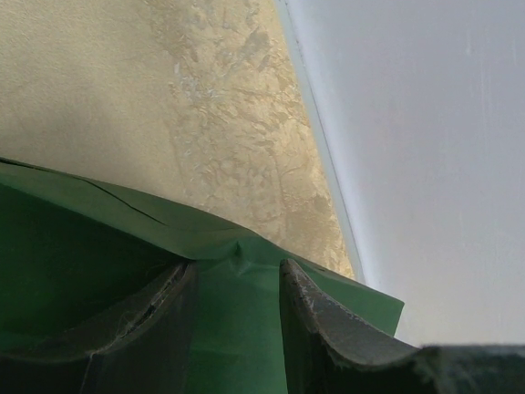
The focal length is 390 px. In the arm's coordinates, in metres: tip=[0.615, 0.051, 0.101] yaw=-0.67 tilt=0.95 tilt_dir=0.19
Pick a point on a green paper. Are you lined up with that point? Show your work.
Green paper: at (34, 243)
Going straight down, the gripper lands at: (215, 256)
Offset right in the picture ≈ -0.062 m
Offset up in the picture ≈ 0.015 m
Picture right, in the arm's axes = (cos(yaw), sin(yaw)) = (cos(-0.67), sin(-0.67)) = (0.784, -0.621)
Picture up, in the arm's axes = (-sin(yaw), cos(yaw)) = (0.621, 0.784)
Move = offset right × picture right + offset up × picture up = -0.062 × (0.784, -0.621) + 0.015 × (0.621, 0.784) = (-0.039, 0.050) m
Target = tip + move = (0.615, 0.051) + (-0.039, 0.050) = (0.576, 0.101) m
Distance to move = √((-0.039)² + 0.050²) = 0.063 m
Lined up (within 0.02 m)? 0.063 ≥ 0.02, so no
